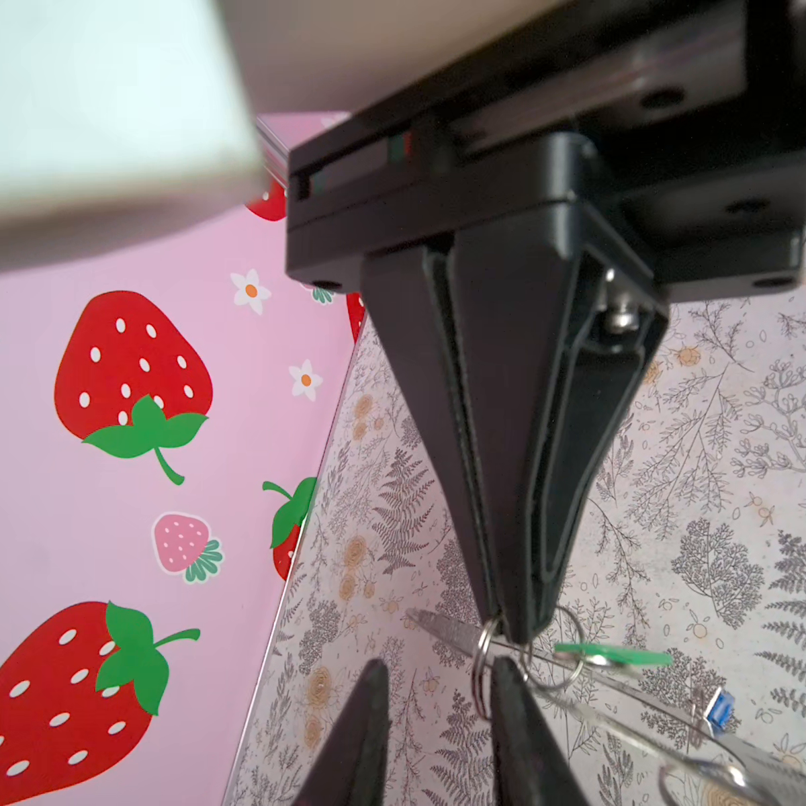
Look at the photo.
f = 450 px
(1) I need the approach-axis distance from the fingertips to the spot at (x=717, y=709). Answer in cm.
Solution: 13.1 cm
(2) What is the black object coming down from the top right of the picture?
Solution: It is a black robotic gripper with tapered fingers.
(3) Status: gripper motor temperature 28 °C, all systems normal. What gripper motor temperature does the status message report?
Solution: 28 °C
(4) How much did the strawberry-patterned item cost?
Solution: The photo doesn't show its price, so I can't tell.
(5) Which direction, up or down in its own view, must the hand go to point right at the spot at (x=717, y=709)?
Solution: down
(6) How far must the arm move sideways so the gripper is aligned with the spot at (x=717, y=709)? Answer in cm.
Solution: right: 19.2 cm
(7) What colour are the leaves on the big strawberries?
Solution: Green
